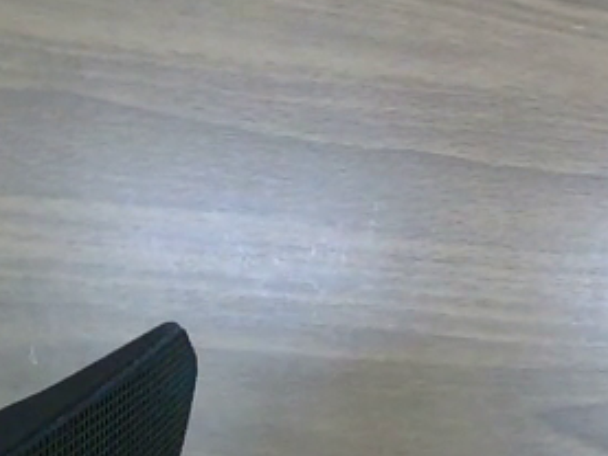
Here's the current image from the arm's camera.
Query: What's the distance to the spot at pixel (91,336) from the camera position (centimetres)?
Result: 27.2 cm
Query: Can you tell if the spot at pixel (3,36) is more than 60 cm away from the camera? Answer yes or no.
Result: No
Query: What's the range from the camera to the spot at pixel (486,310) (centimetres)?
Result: 26.6 cm
